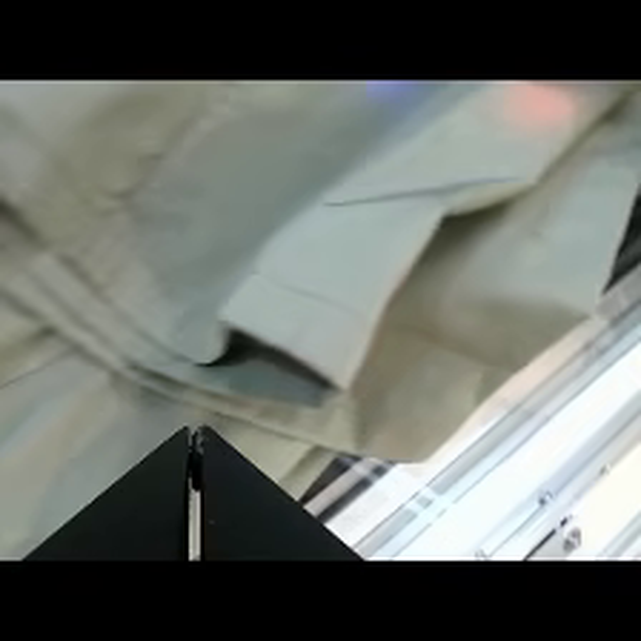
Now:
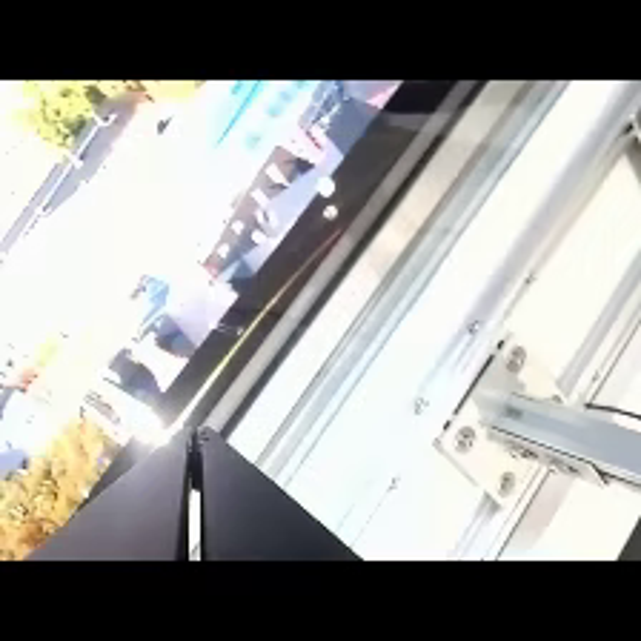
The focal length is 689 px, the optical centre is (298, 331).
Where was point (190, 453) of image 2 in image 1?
on the gripper
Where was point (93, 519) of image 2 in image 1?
on the gripper
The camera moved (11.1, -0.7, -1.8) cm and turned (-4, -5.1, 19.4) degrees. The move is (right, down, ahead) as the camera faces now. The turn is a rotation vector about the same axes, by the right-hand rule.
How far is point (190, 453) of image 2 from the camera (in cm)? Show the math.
Match in image 1: it moves with the camera, so can't triangulate
Depth by eye: about 14.4 cm
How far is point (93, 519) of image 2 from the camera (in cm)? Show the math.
Match in image 1: it moves with the camera, so can't triangulate
Depth by eye: about 11.0 cm
